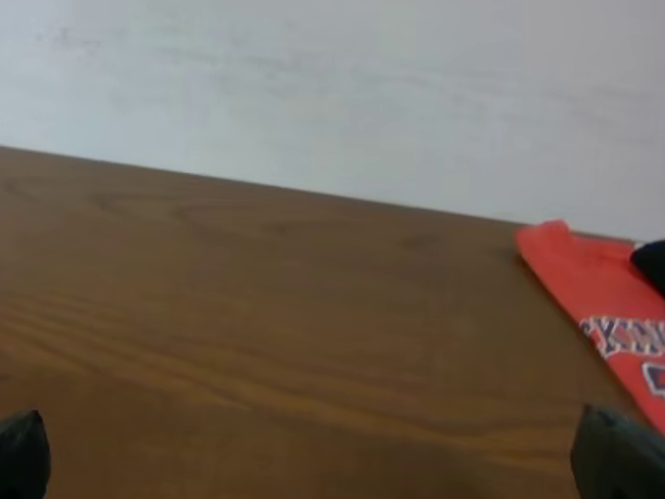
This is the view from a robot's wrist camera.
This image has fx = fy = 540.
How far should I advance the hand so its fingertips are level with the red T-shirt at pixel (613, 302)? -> The fingertips would draw level with the red T-shirt at pixel (613, 302) after a forward move of 13.0 in.
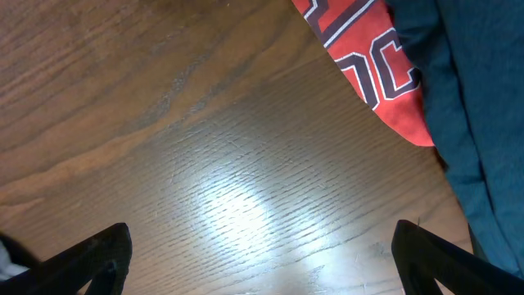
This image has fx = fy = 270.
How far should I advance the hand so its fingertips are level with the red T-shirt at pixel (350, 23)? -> The fingertips would draw level with the red T-shirt at pixel (350, 23) after a forward move of 4.9 in.
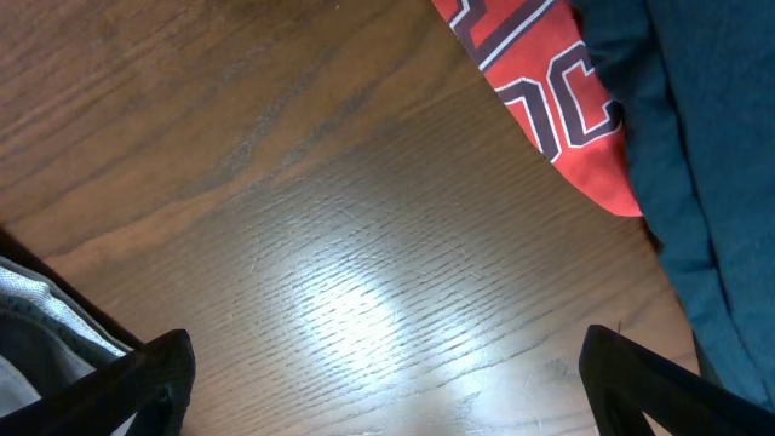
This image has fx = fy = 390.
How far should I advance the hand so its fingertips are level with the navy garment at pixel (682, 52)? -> The fingertips would draw level with the navy garment at pixel (682, 52) after a forward move of 3.8 in.
